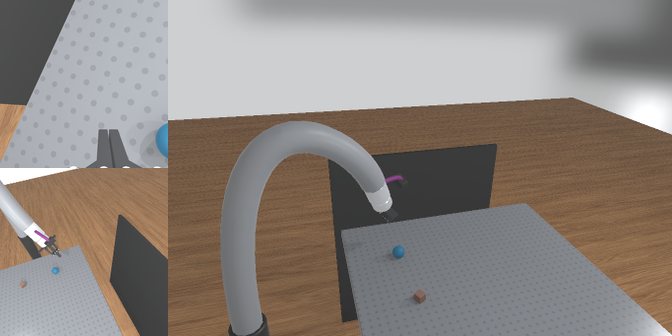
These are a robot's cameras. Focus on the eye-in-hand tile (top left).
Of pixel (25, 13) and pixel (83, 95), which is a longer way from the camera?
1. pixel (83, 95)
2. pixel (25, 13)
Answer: 2
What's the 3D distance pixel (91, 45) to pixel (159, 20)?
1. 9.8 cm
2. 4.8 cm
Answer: 1
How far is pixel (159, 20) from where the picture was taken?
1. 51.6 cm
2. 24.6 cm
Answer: 2
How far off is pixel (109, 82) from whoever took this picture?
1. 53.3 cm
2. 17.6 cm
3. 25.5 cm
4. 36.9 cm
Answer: 3
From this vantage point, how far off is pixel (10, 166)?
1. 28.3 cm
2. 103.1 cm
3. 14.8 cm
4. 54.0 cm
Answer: 1
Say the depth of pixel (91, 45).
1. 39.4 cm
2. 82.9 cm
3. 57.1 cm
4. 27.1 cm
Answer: 4
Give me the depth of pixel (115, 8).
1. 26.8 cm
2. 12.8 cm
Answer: 1
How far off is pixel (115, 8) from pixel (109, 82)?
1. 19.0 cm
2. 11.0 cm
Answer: 2
